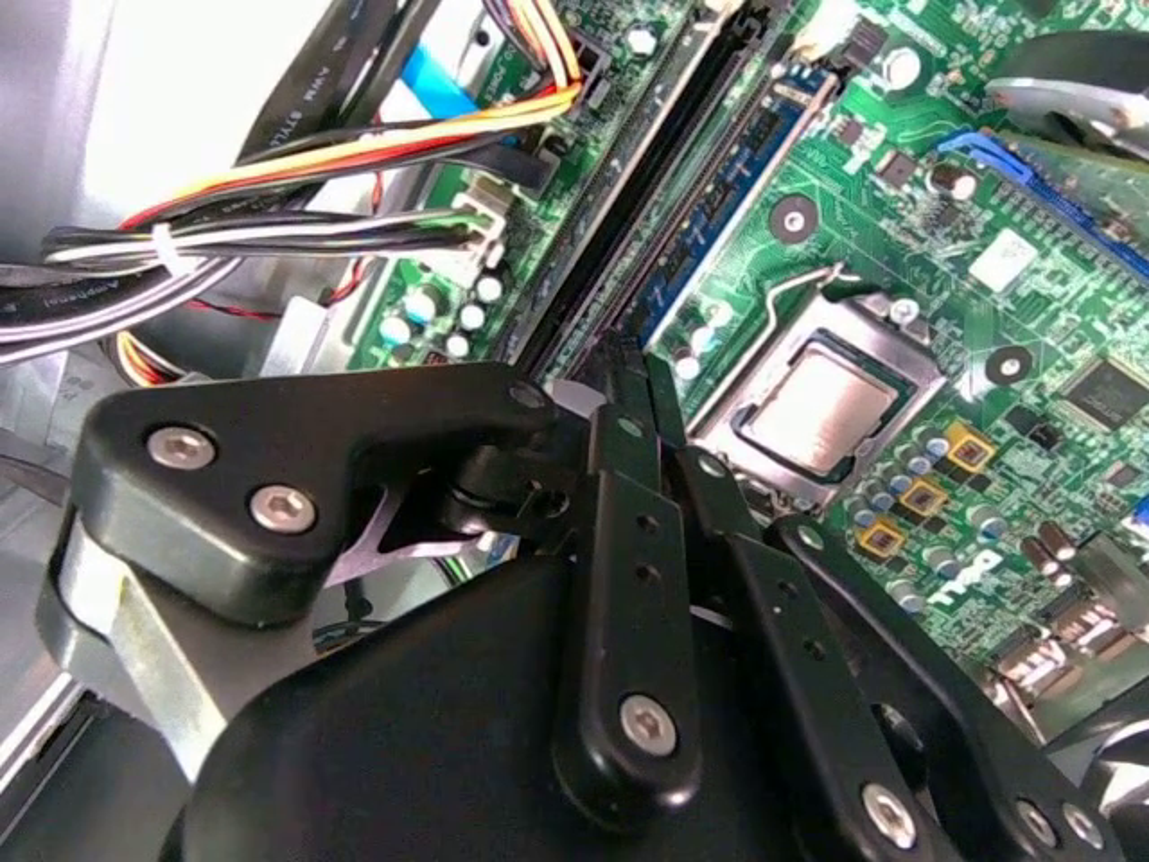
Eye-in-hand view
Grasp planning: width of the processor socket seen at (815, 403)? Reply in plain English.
0.056 m
